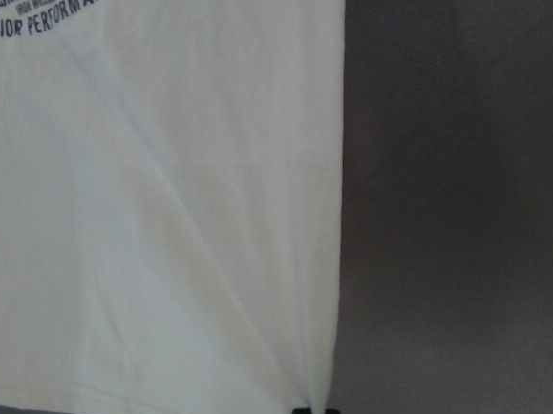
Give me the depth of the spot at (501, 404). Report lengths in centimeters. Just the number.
22
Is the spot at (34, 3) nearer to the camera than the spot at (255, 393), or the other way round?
spot at (255, 393)
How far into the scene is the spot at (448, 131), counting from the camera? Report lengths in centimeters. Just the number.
21
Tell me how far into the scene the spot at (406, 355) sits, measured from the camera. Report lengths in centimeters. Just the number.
23
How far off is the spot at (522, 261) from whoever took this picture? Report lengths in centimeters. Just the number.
21
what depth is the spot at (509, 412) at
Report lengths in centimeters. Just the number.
22
